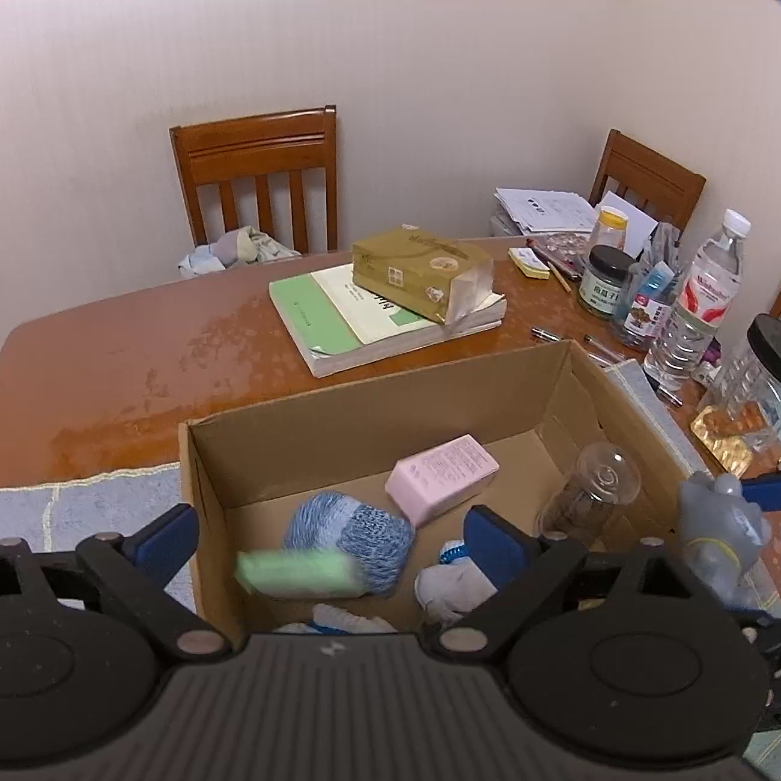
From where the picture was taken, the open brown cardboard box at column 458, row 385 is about 30.2 centimetres away.
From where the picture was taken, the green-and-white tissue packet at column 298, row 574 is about 24.6 centimetres away.
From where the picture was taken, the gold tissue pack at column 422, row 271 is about 42.3 centimetres away.
